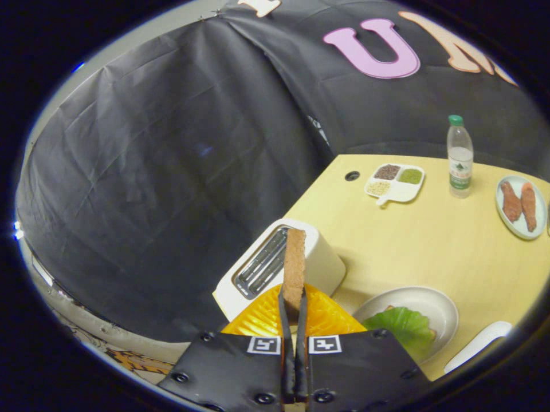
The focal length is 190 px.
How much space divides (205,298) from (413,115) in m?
1.28

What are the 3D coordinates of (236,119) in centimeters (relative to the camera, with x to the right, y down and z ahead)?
(-16.9, -41.5, 70.5)

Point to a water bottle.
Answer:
[460,157]

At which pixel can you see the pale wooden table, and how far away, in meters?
(428,246), 0.275 meters

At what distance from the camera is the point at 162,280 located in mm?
721

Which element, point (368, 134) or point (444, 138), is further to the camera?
point (368, 134)

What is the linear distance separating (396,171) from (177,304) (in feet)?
3.86

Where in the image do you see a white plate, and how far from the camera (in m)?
(431, 306), 0.180 m

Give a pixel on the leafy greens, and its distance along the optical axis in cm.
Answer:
(403, 326), 17.8 cm

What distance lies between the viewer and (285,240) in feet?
0.99

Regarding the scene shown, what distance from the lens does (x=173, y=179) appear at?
26.34 inches

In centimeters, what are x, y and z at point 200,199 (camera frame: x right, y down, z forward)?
(-30.9, -3.1, 74.0)

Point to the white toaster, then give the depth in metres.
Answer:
[319, 260], 0.271 metres

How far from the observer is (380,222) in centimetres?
39.5

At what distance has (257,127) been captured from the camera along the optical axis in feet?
2.44

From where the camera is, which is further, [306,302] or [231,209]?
[231,209]

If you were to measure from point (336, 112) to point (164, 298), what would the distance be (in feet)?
4.20

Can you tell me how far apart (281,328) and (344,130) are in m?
0.82

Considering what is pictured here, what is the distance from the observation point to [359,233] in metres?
0.41

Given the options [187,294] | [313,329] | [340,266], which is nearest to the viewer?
[313,329]

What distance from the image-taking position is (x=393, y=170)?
0.48m

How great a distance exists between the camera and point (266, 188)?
33.23 inches
